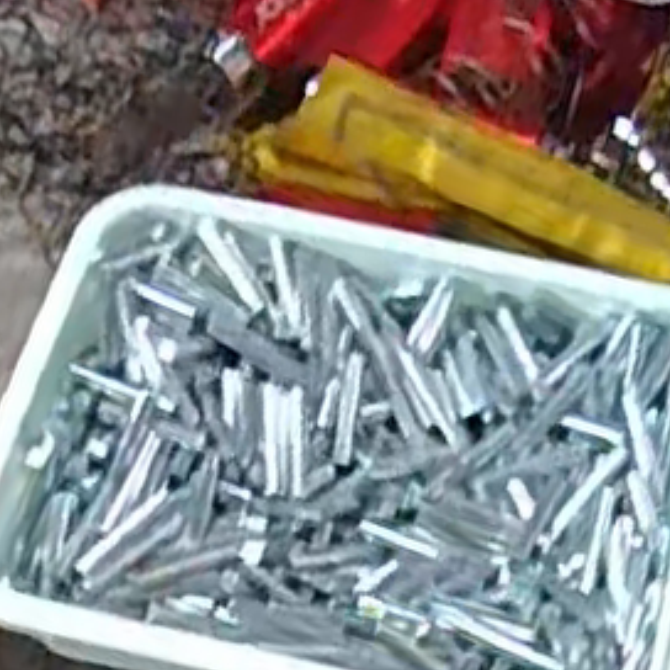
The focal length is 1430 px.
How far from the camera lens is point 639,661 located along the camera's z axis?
1.056 ft

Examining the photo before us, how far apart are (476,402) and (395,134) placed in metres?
0.071

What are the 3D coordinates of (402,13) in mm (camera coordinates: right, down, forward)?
(21, -96, 444)

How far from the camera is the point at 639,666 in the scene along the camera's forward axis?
0.321 meters

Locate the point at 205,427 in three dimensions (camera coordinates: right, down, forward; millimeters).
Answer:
(-32, 23, 355)

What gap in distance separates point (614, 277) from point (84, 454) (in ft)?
0.466

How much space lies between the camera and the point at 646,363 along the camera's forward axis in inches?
14.27

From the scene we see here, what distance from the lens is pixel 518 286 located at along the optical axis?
37.3 centimetres

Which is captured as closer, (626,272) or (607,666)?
(607,666)

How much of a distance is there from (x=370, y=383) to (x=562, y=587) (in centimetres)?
7.2

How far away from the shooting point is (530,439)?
0.364m

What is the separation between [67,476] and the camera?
0.343m

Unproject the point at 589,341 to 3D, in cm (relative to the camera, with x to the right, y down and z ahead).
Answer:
(6.5, 0.2, 36.8)

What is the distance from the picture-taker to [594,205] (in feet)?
1.205

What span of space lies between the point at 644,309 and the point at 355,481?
8.6 centimetres

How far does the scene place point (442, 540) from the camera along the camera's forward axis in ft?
1.155

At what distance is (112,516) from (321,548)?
0.052 meters

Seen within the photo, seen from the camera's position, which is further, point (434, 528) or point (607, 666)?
point (434, 528)

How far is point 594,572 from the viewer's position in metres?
0.340

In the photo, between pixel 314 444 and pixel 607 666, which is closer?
pixel 607 666

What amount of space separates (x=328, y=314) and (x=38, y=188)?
105mm
